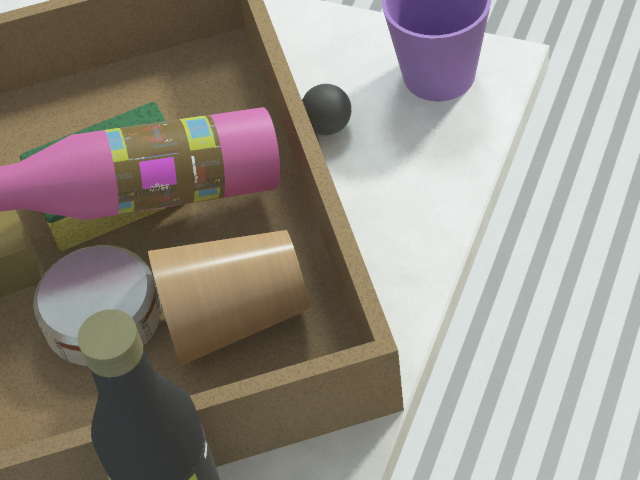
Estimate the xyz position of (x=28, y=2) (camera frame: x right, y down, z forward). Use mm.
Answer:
(-254, -207, 1176)

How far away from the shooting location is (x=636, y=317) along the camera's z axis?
6.616 feet

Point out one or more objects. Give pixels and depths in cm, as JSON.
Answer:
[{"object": "ball", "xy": [327, 108], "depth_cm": 102.0}, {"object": "can", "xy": [94, 291], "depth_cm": 93.5}]

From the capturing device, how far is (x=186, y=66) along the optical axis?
110.7 cm

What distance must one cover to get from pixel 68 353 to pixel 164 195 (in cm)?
12.7

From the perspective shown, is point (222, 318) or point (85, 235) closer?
point (222, 318)

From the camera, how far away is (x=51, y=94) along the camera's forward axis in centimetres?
110.2

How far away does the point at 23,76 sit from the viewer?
1.101m

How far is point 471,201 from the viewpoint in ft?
3.275

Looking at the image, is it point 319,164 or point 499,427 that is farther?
point 499,427

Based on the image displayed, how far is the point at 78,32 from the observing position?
3.549 feet

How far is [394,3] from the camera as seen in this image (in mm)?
1038

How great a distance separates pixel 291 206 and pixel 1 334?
0.755ft

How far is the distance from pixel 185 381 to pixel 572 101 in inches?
58.76

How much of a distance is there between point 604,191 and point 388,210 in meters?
1.233

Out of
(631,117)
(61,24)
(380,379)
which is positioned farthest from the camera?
(631,117)

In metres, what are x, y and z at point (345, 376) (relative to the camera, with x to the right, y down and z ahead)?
(0.016, 0.085, 0.845)

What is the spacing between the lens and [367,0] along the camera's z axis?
8.136 ft
